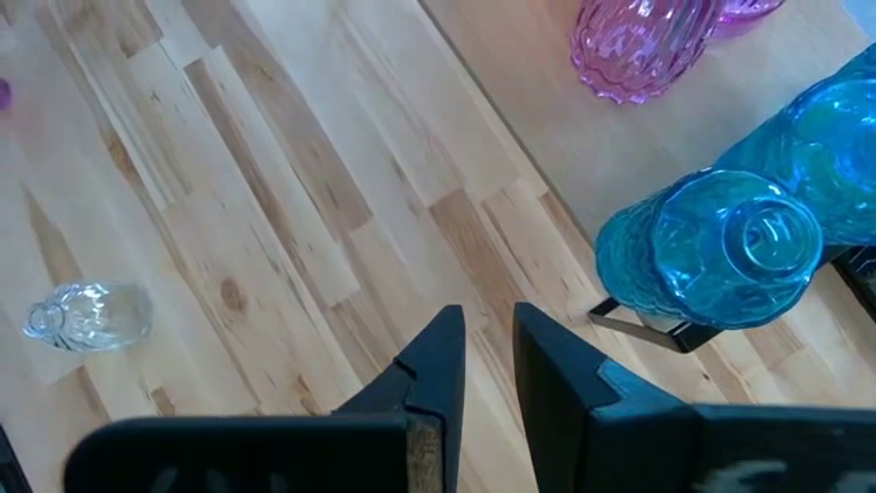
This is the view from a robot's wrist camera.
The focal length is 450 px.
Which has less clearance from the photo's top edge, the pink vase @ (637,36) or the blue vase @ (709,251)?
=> the pink vase
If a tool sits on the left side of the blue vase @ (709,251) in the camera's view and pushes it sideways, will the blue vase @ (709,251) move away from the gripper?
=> yes
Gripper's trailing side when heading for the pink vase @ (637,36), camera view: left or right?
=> left
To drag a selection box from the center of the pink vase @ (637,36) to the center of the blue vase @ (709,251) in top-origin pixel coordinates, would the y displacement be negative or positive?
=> positive
